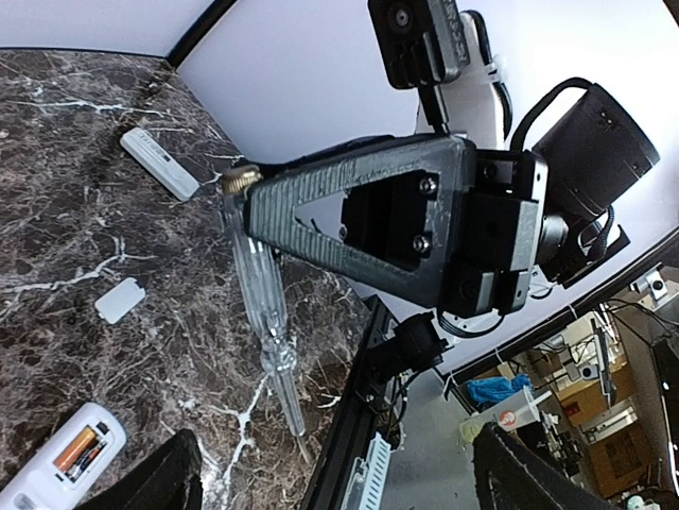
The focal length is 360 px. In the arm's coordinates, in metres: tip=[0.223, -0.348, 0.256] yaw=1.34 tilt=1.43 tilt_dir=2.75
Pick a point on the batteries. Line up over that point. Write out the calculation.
Batteries: at (80, 447)
Spot straight below the gripper: (95, 504)
Gap right in the image: about -0.029 m
Gap up in the image: about 0.033 m
Image right, in the arm's axes = (cos(yaw), sin(yaw)) = (cos(1.34), sin(1.34)) = (0.229, 0.973)
Image up, in the arm's axes = (-sin(yaw), cos(yaw)) = (-0.973, 0.229)
Move = gap right * image right + gap up * image up = -0.029 * (0.229, 0.973) + 0.033 * (-0.973, 0.229) = (-0.039, -0.021) m
Target = tip + move = (0.223, -0.348) + (-0.039, -0.021) = (0.184, -0.369) m
Length of the move = sqrt((-0.039)^2 + (-0.021)^2) = 0.044 m
Already lined up (within 0.02 m)? 0.044 >= 0.02, so no
